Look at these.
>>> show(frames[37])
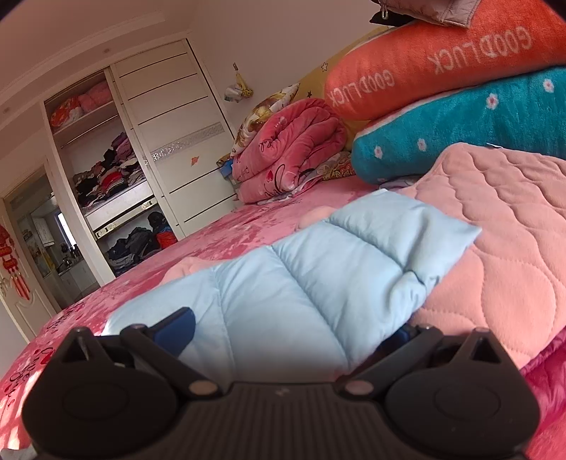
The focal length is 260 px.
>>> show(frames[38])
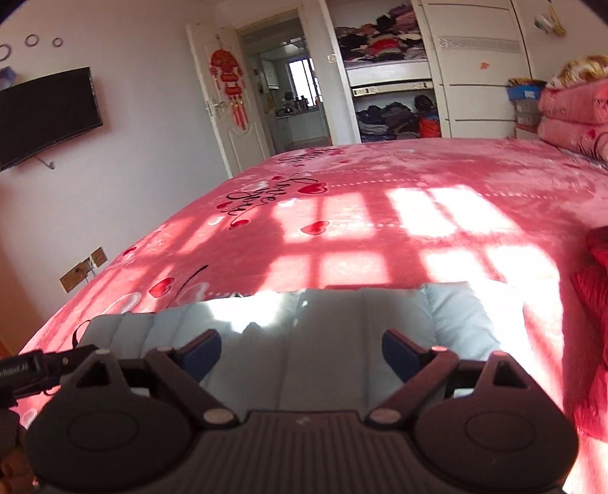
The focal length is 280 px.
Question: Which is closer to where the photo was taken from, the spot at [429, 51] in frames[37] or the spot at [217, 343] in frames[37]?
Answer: spot at [217, 343] in frames[37]

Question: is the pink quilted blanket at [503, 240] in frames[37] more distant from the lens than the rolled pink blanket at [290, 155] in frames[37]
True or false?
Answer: False.

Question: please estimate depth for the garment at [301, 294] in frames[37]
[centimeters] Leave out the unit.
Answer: 12.6

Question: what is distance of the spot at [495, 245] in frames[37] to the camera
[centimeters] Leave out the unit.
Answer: 11.4

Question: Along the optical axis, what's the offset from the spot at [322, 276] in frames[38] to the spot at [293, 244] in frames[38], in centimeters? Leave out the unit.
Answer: 8.9

